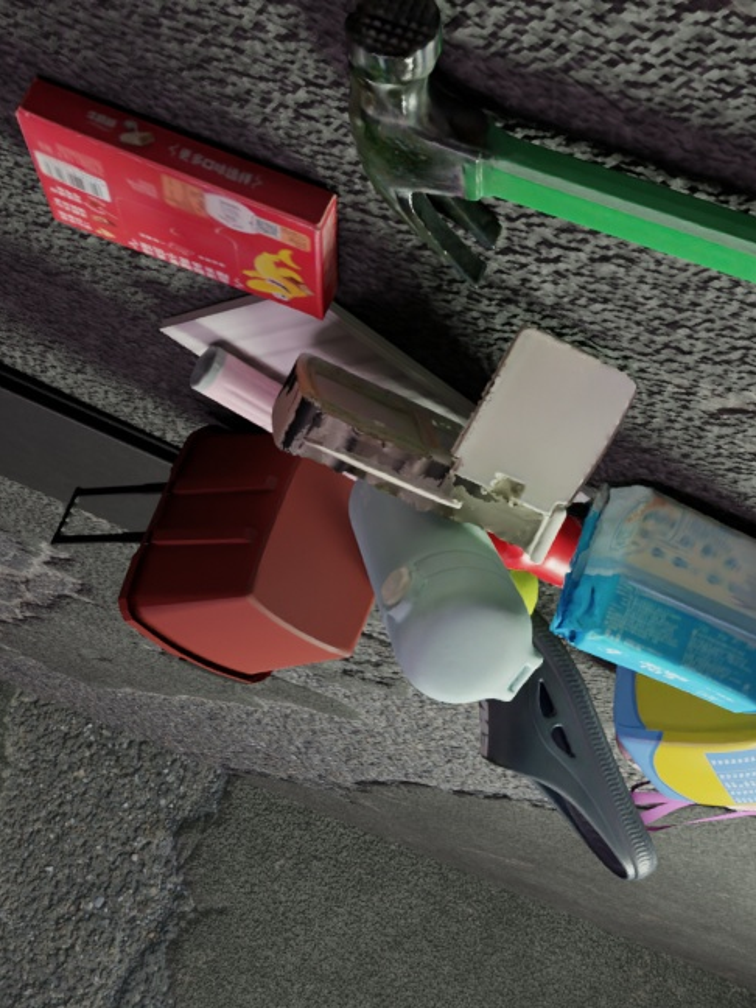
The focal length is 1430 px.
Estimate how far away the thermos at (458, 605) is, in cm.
72.3
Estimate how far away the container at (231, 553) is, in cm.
89.7
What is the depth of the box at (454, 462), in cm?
66.6
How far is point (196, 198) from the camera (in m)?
0.615
